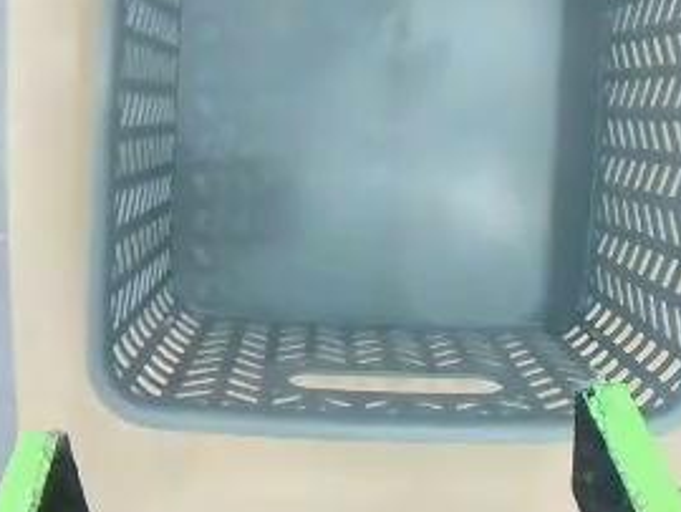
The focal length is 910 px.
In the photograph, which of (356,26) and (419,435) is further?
(356,26)

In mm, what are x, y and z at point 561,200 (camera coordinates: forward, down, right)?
(427, -26, 106)

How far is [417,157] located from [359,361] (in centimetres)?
10.4

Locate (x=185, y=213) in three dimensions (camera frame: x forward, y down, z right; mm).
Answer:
(421, -19, -72)

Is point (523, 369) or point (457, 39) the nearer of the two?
point (523, 369)

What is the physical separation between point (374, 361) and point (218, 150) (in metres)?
0.123

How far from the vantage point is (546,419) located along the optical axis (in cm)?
32.0

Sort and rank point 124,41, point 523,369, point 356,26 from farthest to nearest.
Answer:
1. point 356,26
2. point 523,369
3. point 124,41

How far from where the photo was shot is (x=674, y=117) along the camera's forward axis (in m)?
0.335

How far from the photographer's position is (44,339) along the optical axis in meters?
0.434

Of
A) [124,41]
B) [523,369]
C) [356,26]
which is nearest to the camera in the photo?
[124,41]

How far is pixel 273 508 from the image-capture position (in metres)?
0.453

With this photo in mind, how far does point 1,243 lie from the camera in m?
1.295

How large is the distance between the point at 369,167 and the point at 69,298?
0.159m

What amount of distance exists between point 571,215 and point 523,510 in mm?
156

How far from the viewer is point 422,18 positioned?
0.411m

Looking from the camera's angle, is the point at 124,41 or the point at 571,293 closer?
the point at 124,41

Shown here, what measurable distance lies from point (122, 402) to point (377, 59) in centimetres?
19.9

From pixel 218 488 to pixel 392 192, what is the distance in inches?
6.78

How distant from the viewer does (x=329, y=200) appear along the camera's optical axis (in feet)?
1.388

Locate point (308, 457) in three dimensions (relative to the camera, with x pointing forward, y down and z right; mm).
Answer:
(449, 101, -16)

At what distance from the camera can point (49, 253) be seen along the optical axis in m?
0.427

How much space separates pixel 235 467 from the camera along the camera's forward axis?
1.470ft
